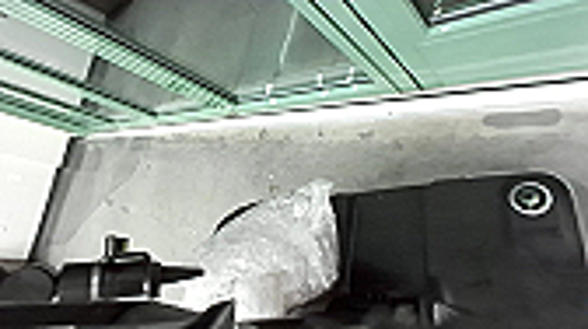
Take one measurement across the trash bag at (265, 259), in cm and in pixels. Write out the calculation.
Physical size ≈ 18.3 cm
Endpoints: (239, 214), (292, 305)
Size in the image = √((292 - 239)² + (305 - 214)²) = 105 px
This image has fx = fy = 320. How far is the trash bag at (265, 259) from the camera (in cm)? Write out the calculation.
Depth = focal length · physical size / size in the image = 320 · 18.3 / 105 = 55.8 cm
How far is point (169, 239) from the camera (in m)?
1.678
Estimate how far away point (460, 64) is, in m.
0.775
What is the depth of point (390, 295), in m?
0.647
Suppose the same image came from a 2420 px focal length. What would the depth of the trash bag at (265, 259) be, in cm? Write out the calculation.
Depth = focal length · physical size / size in the image = 2420 · 18.3 / 105 = 421.8 cm
